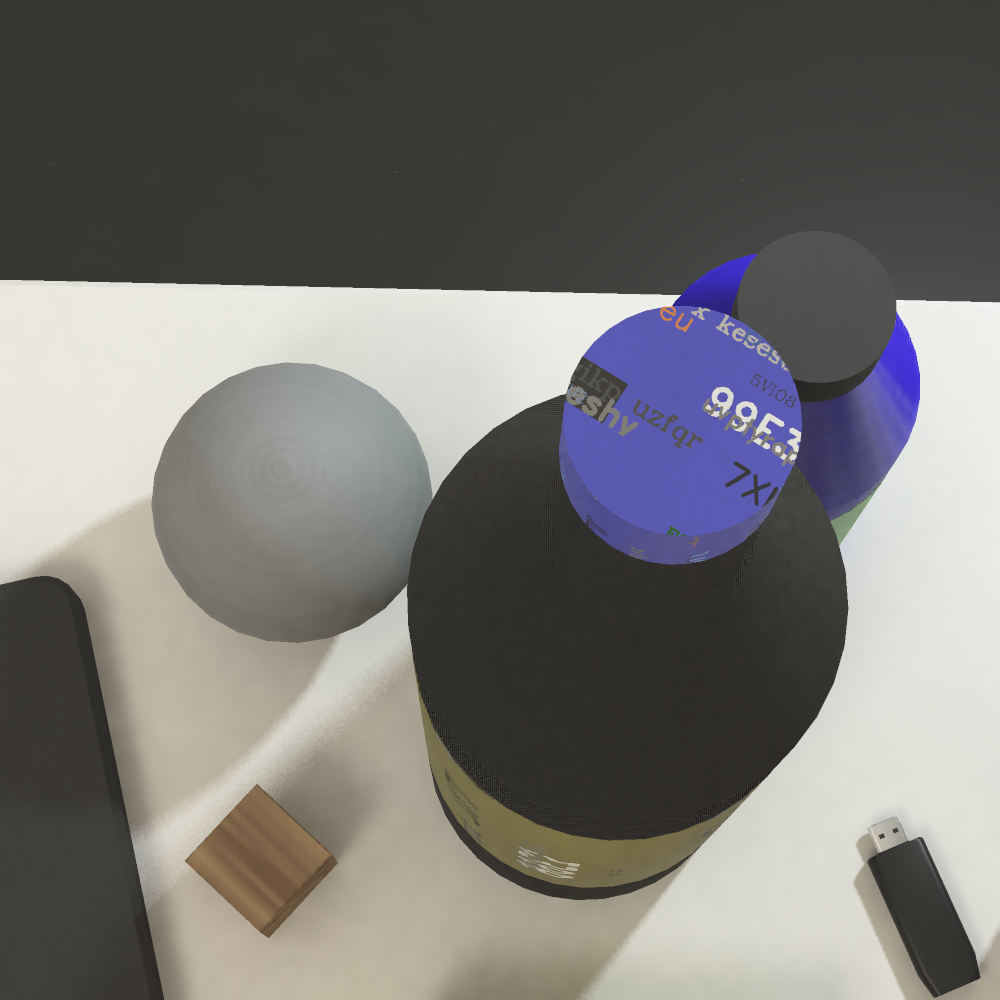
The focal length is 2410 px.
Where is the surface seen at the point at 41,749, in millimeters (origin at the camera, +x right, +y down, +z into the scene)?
(-111, 60, 581)

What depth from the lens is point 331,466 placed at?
54.4 centimetres

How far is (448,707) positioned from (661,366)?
0.118 meters

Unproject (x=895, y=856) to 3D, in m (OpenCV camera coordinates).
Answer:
(0.096, 0.086, 0.583)

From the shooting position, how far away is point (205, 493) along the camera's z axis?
0.546m

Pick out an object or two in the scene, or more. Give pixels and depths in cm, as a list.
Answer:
- cube [262,861]: 56.3 cm
- bottle [625,608]: 34.6 cm

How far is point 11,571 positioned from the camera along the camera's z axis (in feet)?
1.980

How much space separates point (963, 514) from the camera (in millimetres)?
609

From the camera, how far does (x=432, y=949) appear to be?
1.911 ft

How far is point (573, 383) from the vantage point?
0.303 m

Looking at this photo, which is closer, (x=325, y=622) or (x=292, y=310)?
(x=325, y=622)

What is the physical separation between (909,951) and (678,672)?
0.236 m

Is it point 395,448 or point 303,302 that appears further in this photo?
point 303,302

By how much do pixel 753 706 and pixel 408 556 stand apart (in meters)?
0.185

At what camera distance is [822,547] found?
404 millimetres

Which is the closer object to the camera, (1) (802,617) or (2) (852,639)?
(1) (802,617)

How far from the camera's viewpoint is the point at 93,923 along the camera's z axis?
1.875ft

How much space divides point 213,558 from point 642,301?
0.142m
